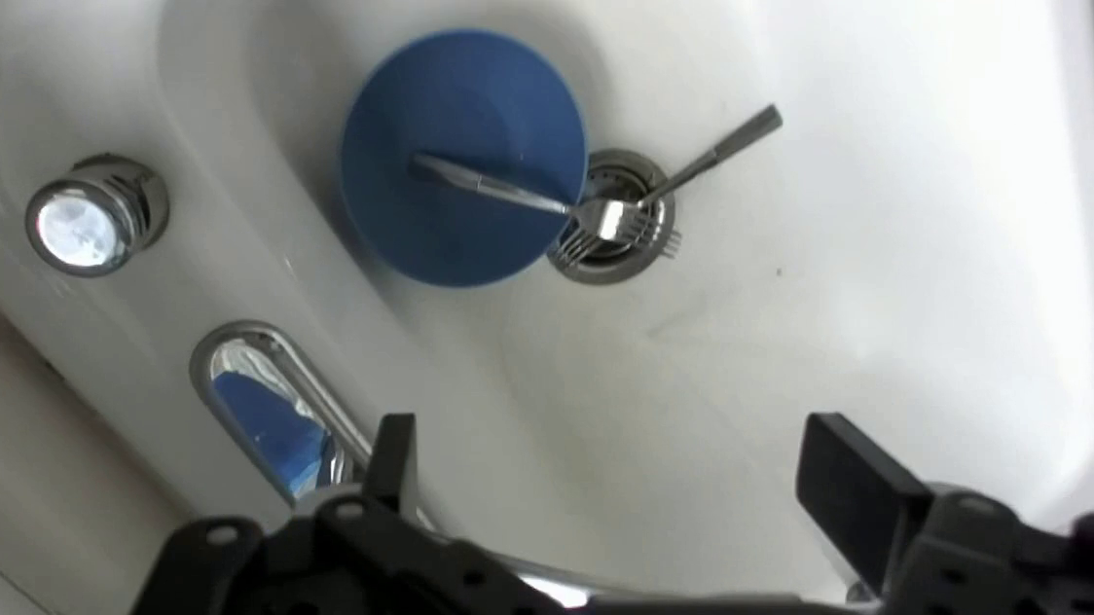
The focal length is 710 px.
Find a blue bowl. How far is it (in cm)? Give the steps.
Position in the image: (464, 98)
Opposite edges: (403, 272), (521, 44)
Size in pixels = √((521 - 403)² + (272 - 44)²) = 257 px
Real size ≈ 17.4 cm
Distance = focal length × real size / size in pixels = 710 × 17.4 / 257 = 48.1 cm
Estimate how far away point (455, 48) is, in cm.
48.3
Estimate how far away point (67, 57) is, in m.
0.311
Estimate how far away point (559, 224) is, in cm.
52.2
